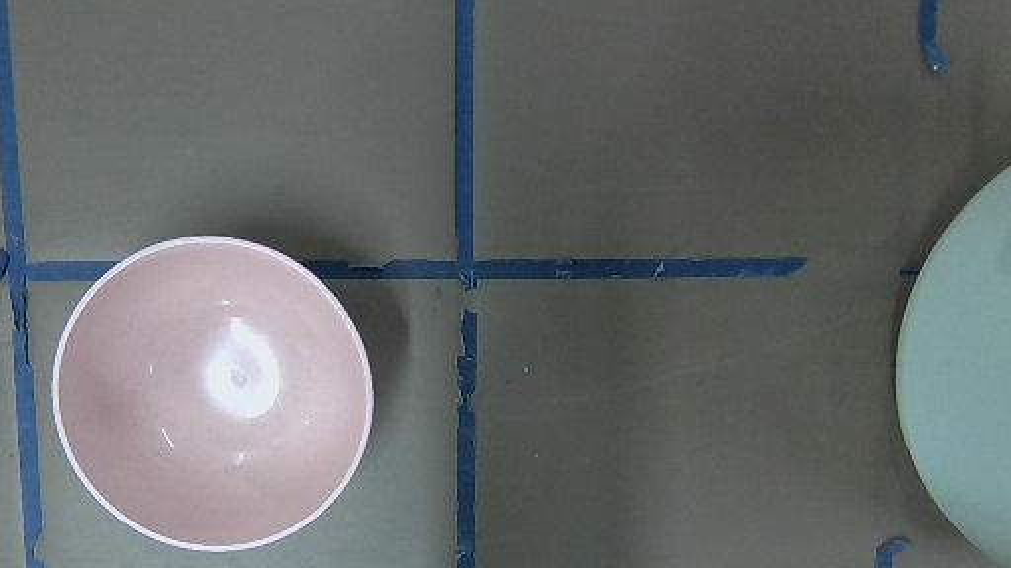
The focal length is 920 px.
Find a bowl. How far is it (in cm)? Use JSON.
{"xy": [210, 382], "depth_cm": 49.1}
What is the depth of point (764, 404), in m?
0.51
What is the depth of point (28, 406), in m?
0.50
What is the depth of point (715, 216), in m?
0.49
